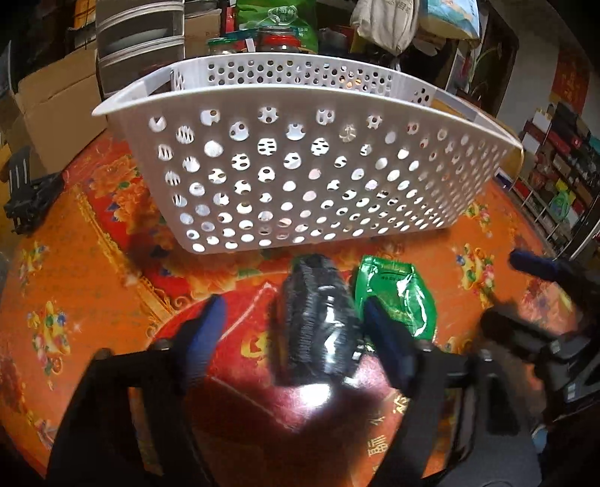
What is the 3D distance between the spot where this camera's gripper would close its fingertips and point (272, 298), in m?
0.03

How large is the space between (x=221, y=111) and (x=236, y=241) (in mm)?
91

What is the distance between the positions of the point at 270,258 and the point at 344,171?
9.3cm

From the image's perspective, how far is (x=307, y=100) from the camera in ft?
0.26

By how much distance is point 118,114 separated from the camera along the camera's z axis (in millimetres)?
63

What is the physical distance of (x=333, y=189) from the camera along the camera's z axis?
0.12 meters

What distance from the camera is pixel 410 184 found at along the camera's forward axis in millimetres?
128

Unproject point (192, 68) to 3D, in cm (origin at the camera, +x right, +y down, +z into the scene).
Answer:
(-11.3, -18.7, 18.7)

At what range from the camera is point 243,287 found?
0.16 meters

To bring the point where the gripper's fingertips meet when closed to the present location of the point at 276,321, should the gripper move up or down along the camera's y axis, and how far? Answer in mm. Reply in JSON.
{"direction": "down", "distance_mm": 21}

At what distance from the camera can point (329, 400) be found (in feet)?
0.37

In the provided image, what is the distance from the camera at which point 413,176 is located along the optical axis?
12.3cm

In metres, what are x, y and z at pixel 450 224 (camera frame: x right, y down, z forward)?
(0.164, -0.013, 0.202)

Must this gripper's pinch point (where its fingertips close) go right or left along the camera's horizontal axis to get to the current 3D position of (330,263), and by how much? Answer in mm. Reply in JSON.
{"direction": "right", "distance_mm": 21}

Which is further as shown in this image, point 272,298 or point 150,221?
point 150,221

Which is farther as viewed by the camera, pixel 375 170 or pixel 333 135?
pixel 375 170

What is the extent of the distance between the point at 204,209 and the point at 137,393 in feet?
0.42

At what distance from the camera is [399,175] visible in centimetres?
12.0

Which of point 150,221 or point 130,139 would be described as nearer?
point 130,139

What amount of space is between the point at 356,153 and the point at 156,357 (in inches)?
4.79

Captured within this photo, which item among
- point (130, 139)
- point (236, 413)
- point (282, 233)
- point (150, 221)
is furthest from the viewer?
point (150, 221)

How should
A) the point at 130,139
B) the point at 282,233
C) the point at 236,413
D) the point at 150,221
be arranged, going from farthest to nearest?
the point at 150,221 → the point at 282,233 → the point at 236,413 → the point at 130,139

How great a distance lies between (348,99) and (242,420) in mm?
171

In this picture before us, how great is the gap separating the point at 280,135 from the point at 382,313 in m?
0.09

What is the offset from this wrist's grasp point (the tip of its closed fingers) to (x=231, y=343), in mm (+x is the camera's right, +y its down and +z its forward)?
(-39, 33, 1)

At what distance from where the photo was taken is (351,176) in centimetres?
11.6

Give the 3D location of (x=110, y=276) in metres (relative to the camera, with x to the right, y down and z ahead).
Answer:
(-0.154, 0.033, 0.146)
